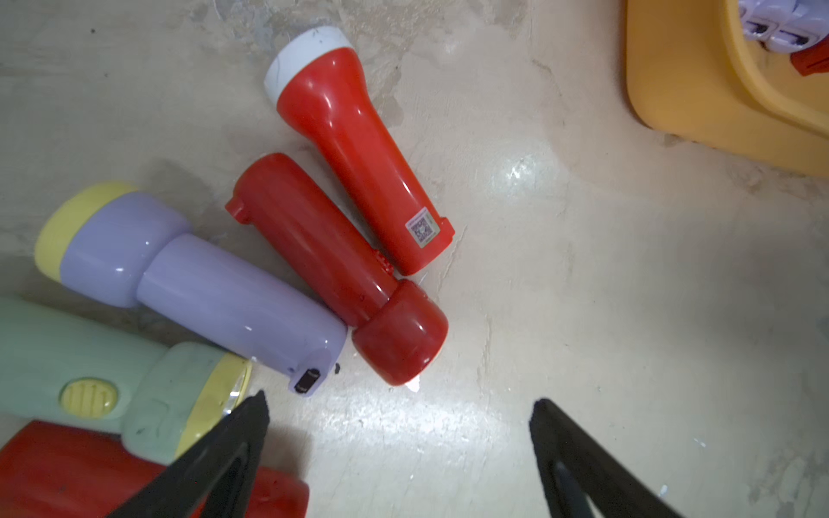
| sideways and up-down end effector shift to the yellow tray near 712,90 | 187mm right, 90mm up |
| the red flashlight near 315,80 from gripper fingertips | 133mm |
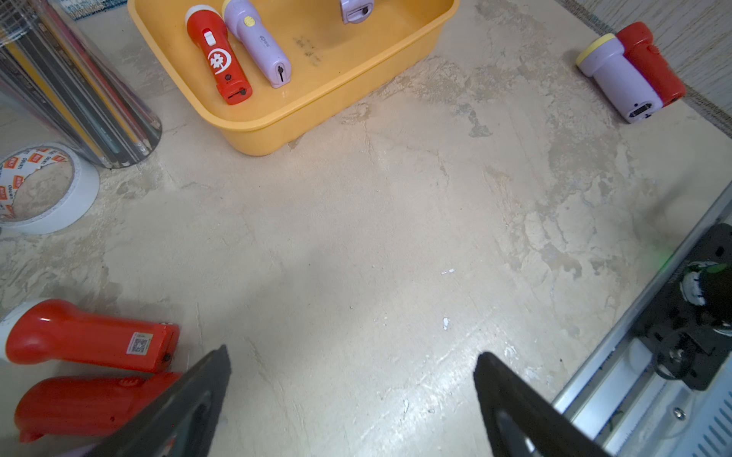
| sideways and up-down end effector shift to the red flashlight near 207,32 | 181mm left, 140mm up |
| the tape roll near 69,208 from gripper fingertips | 341mm |
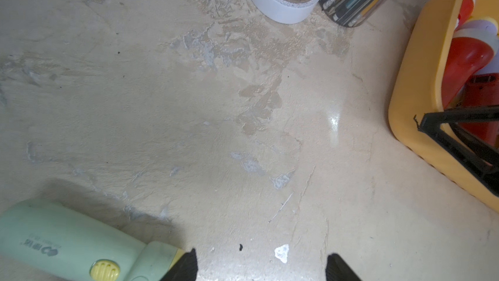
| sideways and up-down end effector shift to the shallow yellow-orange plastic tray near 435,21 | 197mm right, 112mm up |
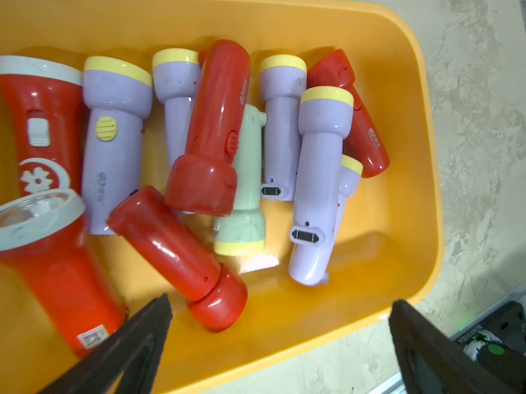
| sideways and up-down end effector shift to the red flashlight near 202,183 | 53mm left, 20mm up |
